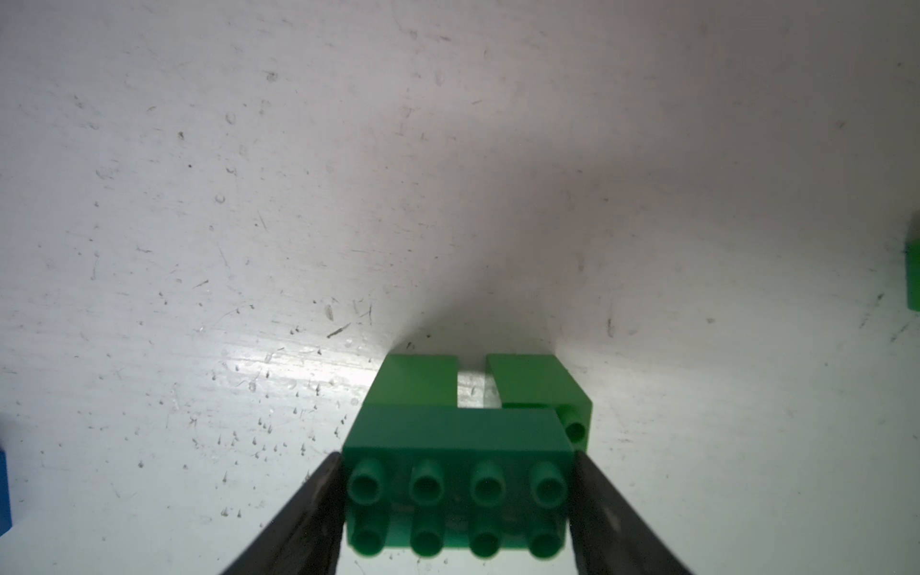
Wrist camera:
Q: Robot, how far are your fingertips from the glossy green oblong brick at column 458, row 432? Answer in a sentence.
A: The straight-line distance between the gripper tips and the glossy green oblong brick at column 458, row 432 is 15 millimeters.
